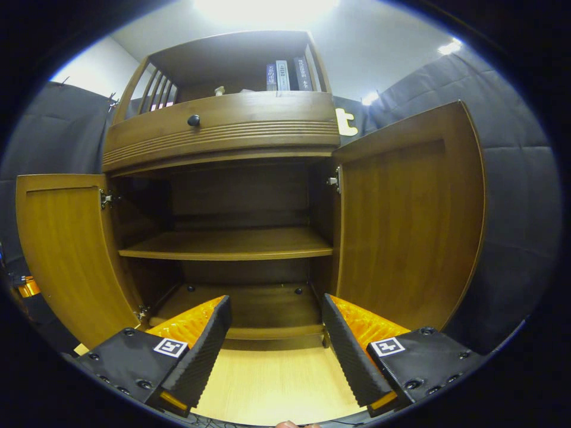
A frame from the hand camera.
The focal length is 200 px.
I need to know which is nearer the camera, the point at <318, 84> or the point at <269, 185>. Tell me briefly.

Should be the point at <318, 84>.

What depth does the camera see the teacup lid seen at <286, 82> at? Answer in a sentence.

No teacup lid in view, so I can't say.

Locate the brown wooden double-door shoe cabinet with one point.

<228, 136>

